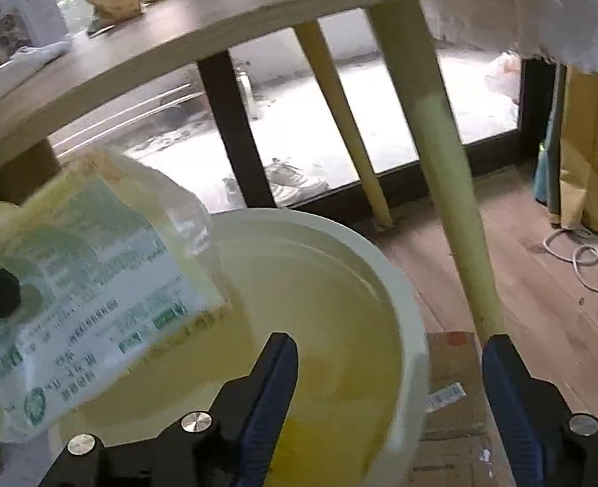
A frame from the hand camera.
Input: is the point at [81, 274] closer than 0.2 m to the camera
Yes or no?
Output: yes
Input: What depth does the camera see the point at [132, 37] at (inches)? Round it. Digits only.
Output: 9
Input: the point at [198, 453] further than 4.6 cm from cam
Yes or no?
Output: yes
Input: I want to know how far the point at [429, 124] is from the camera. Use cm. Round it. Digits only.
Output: 33
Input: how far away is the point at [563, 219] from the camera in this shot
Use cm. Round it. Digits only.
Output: 88
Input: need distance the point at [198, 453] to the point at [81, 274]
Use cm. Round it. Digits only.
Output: 9
